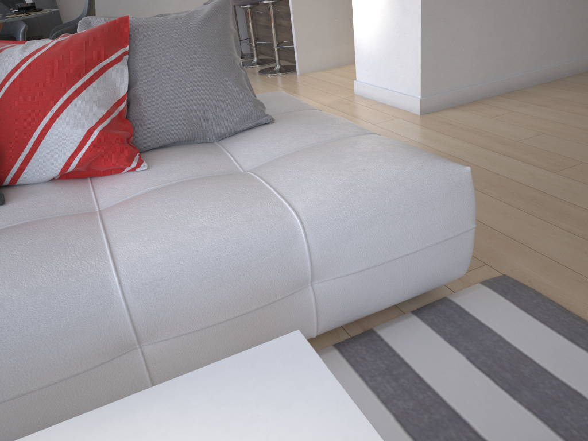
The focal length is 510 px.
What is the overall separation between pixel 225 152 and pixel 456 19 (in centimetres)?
205

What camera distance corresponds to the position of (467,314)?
140cm

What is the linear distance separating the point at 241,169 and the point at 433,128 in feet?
5.54

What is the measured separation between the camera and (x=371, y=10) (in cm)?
329

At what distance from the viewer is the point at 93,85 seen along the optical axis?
146 centimetres

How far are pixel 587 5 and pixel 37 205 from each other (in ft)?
11.7

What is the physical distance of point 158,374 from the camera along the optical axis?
3.69ft

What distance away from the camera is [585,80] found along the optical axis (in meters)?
3.37

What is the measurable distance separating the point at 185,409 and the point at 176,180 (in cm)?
88

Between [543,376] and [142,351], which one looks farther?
[543,376]

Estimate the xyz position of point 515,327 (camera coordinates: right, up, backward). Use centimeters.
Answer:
(58, -28, -133)

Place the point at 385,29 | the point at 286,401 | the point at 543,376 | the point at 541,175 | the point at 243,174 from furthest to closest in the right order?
the point at 385,29 → the point at 541,175 → the point at 243,174 → the point at 543,376 → the point at 286,401

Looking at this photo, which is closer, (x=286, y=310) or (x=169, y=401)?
(x=169, y=401)

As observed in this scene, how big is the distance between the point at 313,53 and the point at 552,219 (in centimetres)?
321

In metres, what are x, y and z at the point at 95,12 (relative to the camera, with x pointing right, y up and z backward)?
(-1.70, 1.78, -4.36)

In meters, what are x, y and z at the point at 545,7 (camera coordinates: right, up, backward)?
(1.59, 1.34, -3.22)

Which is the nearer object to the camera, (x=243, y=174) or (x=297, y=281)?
(x=297, y=281)

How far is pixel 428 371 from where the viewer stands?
4.03 feet

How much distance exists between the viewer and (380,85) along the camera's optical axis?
3435 mm

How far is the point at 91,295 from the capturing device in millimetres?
1010

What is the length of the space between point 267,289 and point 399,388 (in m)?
0.39

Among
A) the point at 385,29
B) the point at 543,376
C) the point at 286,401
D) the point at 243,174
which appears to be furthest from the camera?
the point at 385,29

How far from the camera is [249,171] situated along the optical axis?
4.68 feet
